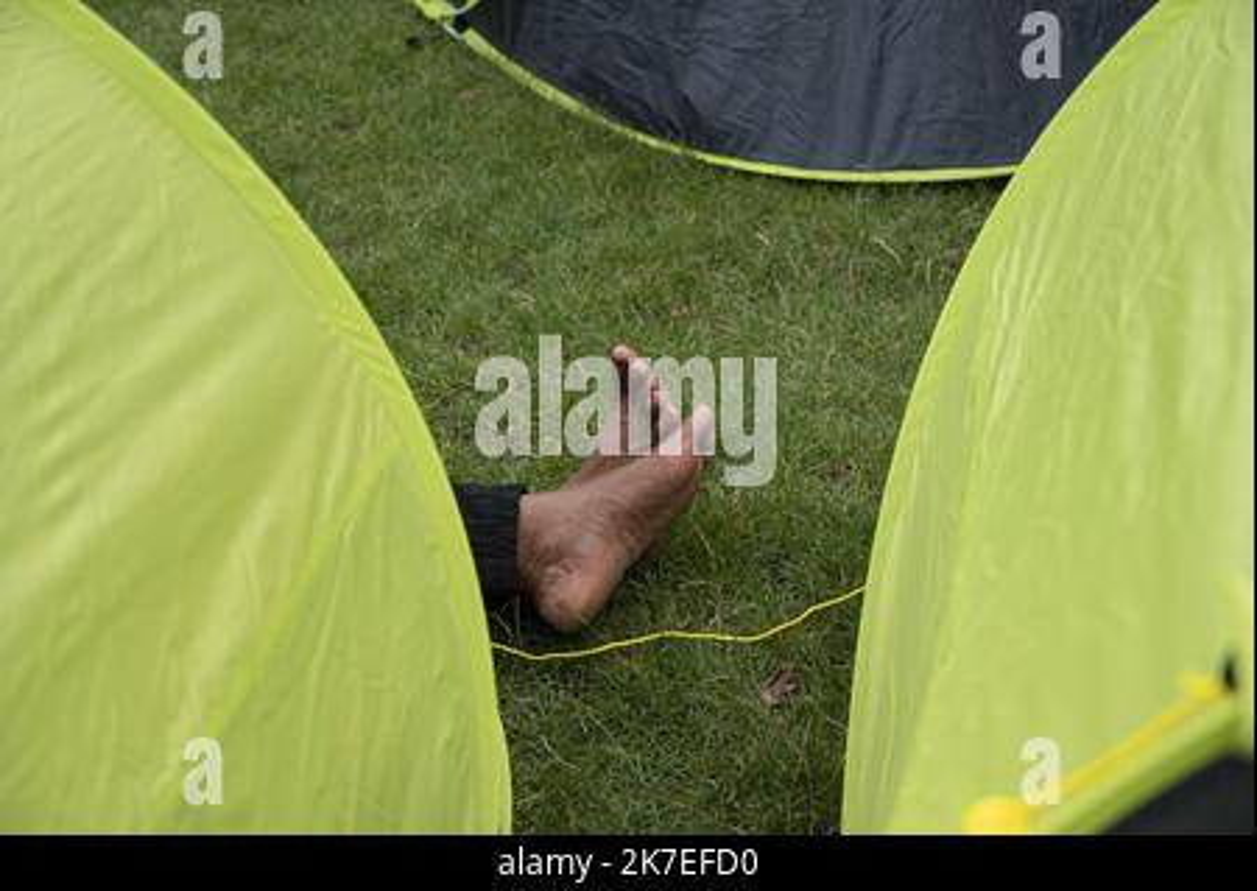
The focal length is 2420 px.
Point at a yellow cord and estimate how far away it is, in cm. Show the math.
Position in the image: (680, 635)
Endpoints: (498, 652), (861, 593)
Size in pixels = sqrt((861 - 498)^2 + (652 - 593)^2) = 368 px
Physical size ≈ 35.0 cm
Distance from the camera = focal length * physical size / size in pixels = 2420 * 35.0 / 368 = 230.2 cm
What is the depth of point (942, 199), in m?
2.94
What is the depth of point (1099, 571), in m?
1.56
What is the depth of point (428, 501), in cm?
196.2
